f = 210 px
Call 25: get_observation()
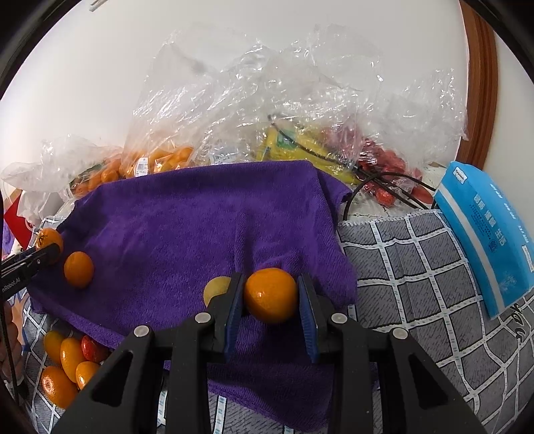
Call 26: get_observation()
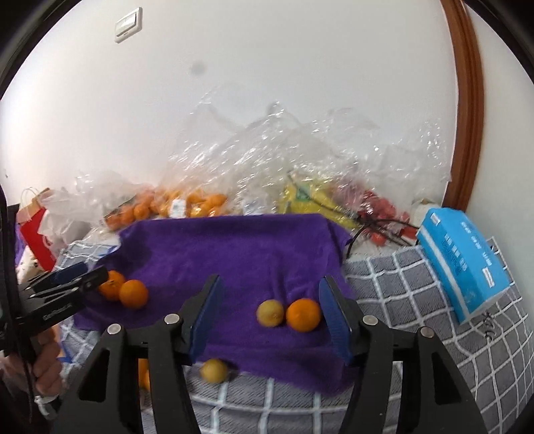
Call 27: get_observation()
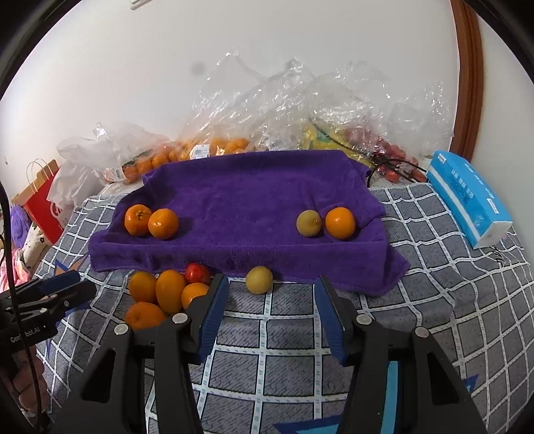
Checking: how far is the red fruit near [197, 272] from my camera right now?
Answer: ~178 mm.
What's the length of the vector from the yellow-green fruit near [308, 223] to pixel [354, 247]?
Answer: ~60 mm.
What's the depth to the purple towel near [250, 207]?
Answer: ~270 mm.
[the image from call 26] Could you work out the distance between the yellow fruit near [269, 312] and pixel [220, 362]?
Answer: ~69 mm.
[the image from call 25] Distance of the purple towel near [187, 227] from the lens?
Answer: ~204 mm.
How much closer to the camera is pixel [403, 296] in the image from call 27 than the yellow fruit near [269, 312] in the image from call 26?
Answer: 36 mm.
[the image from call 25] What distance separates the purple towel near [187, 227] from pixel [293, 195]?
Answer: ~116 mm.
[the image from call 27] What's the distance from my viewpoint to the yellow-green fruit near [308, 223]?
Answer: ~210 mm.
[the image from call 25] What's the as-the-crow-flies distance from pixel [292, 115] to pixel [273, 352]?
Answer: ~245 mm.
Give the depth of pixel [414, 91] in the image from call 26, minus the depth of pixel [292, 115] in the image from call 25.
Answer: 55 mm.
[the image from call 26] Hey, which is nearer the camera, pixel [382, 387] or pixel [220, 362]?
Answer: Pixel [382, 387].
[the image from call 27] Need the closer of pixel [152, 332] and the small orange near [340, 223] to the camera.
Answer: Pixel [152, 332].
